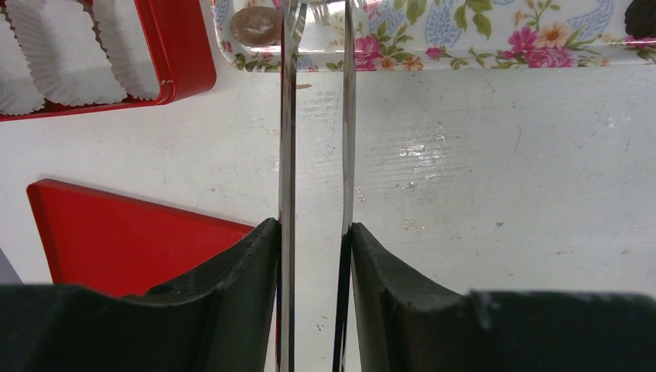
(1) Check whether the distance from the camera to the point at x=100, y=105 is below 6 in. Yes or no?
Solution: No.
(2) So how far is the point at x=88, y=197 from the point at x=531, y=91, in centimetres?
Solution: 38.8 cm.
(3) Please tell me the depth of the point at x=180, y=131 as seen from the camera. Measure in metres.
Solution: 0.281 m.
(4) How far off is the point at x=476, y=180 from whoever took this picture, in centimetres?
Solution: 25.2 cm.
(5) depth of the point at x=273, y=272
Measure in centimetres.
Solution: 12.8 cm.
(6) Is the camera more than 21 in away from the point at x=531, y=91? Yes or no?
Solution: No.
